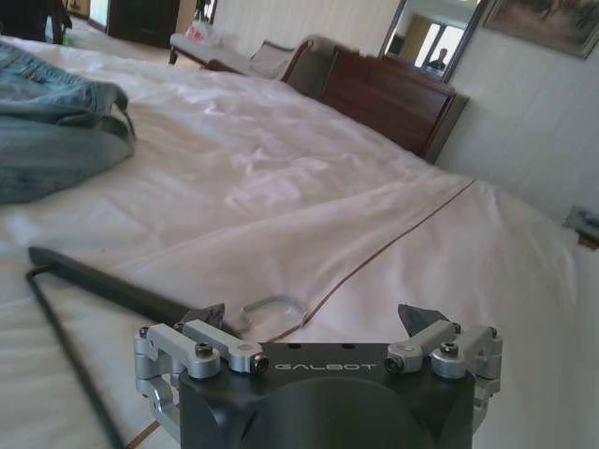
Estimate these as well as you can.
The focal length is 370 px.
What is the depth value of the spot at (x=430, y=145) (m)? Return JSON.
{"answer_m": 3.002}

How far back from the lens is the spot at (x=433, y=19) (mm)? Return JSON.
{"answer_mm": 3173}

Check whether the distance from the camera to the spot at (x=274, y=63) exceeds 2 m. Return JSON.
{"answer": true}

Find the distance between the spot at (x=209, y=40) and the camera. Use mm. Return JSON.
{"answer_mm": 4069}

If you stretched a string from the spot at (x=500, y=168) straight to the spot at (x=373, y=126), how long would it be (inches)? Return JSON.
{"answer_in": 45.4}

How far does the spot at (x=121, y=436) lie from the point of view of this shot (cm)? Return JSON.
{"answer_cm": 26.9}

